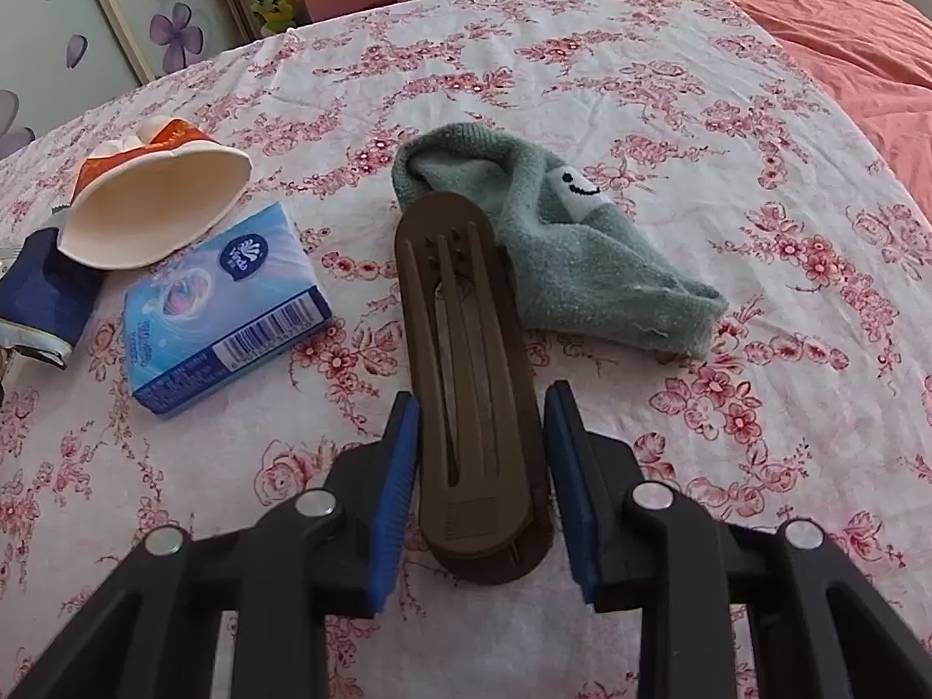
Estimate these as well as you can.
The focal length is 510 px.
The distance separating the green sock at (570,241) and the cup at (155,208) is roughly 169 millimeters.
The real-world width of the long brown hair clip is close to 28 millimeters.
